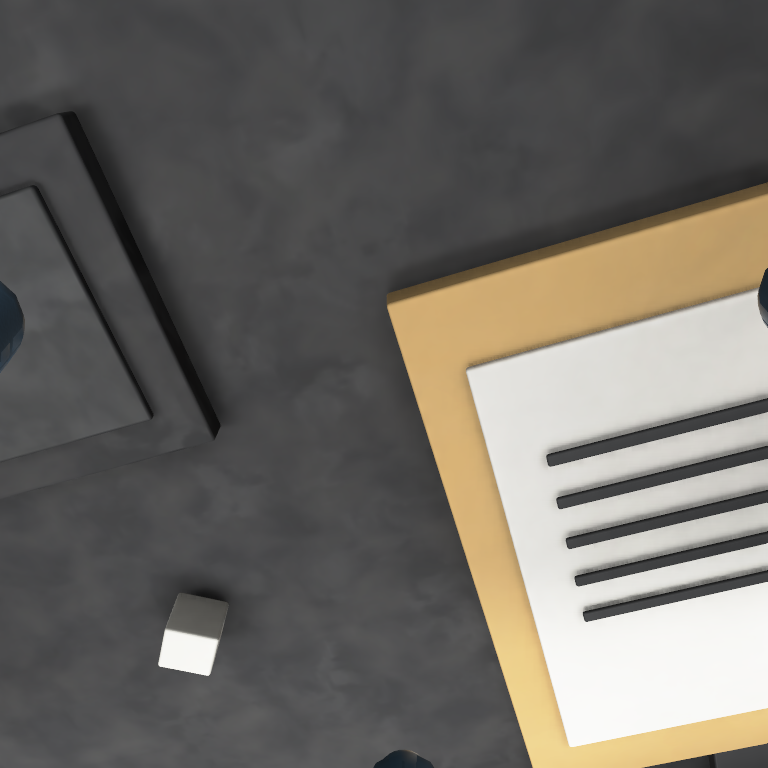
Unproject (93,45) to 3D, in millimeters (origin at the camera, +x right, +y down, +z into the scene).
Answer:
(-133, -155, 310)

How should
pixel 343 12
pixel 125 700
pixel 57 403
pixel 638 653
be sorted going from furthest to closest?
1. pixel 125 700
2. pixel 638 653
3. pixel 57 403
4. pixel 343 12

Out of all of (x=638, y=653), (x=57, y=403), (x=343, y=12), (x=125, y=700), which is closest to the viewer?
(x=343, y=12)

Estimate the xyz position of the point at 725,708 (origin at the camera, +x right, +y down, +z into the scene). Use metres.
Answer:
(0.235, 0.223, 0.465)

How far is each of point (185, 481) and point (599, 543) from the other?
0.253 m

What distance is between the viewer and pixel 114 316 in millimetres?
348

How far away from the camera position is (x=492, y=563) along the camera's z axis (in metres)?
0.416

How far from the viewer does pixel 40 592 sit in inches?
17.72

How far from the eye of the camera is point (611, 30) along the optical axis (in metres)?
0.308

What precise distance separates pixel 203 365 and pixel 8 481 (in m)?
0.134

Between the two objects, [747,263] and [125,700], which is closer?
[747,263]

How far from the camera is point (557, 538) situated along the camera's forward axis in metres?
0.402

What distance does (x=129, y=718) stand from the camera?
50.3 centimetres

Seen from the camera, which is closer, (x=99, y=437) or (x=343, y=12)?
(x=343, y=12)

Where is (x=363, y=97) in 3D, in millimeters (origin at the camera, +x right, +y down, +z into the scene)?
(-10, -136, 320)

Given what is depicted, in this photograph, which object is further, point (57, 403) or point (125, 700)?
point (125, 700)

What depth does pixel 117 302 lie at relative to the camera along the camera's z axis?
344mm

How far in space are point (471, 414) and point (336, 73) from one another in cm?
18.5

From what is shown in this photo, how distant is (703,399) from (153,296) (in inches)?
11.65

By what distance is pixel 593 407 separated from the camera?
1.193ft

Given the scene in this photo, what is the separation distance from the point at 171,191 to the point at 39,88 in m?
0.073

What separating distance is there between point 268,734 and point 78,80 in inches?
17.91

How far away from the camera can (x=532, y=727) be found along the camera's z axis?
1.574 ft
